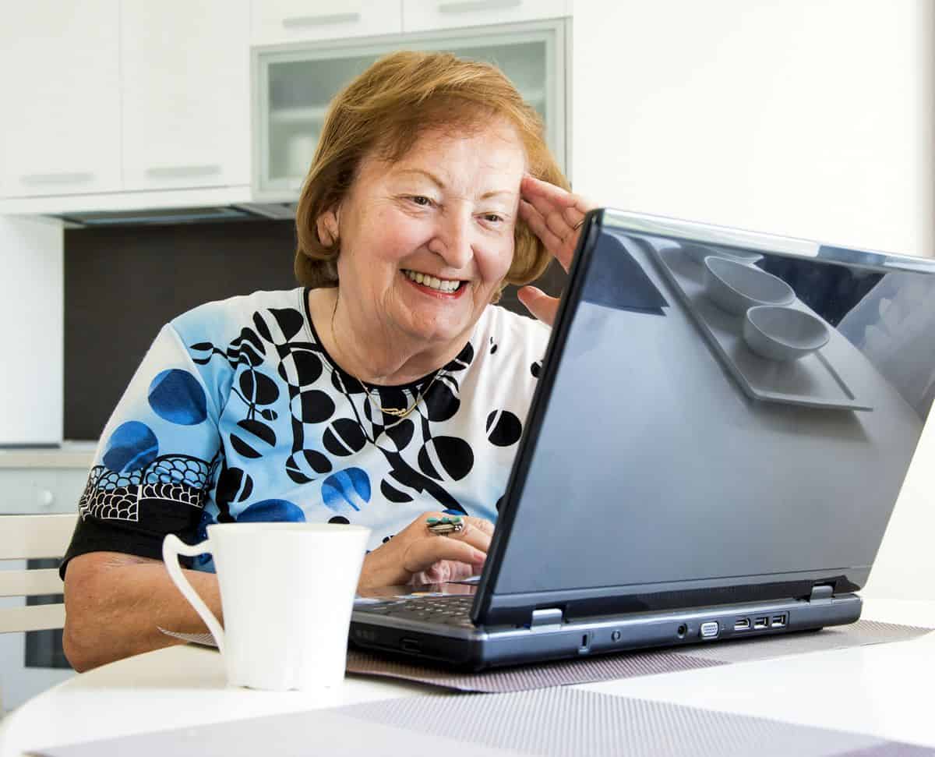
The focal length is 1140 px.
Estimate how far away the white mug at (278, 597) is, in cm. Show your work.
Endpoints: (162, 559), (364, 559)
Real size ≈ 12.1 cm
Apparent size = 364 - 162 = 202 px
Depth = focal length · real size / apparent size = 1140 · 12.1 / 202 = 68.3 cm
